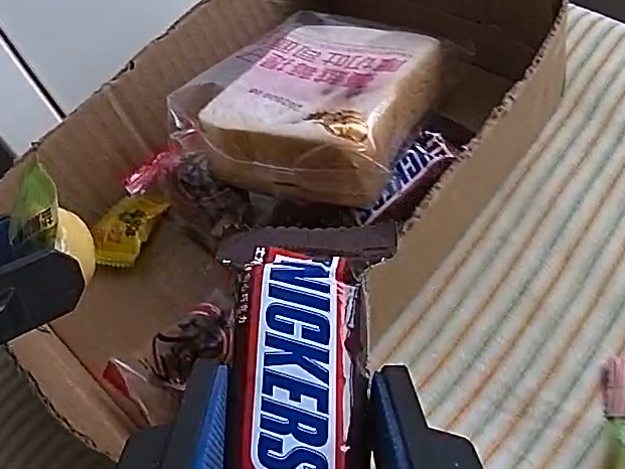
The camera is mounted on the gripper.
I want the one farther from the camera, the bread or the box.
the box
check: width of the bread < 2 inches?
nope
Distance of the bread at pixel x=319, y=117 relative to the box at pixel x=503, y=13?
4.7 inches
